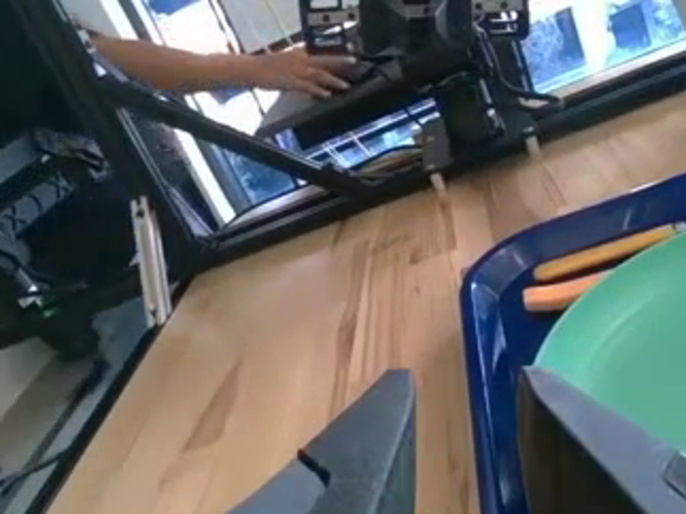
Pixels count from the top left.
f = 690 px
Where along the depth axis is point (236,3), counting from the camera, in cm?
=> 316.4
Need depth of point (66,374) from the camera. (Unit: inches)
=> 127.0
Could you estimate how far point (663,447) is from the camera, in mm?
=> 74
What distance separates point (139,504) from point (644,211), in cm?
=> 39.4
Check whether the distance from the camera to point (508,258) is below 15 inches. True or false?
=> False
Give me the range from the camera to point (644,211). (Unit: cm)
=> 46.6
